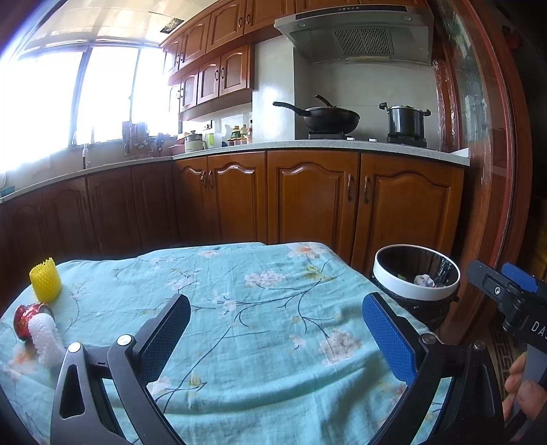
[request] What's the camera depth reading for pixel column 370, row 223?
[reply] 0.85 m
[request] Estimate the distance from the camera to pixel column 334, row 158.
[reply] 0.84 m
[request] how far away is pixel column 243, row 86 from the camera in this shot
[reply] 1.24 m
[request] From this vantage point, how far off is pixel column 261, row 138?
[reply] 1.34 m
[request] Could you estimate how far pixel column 138, row 208 is from the camera?
[reply] 1.31 m
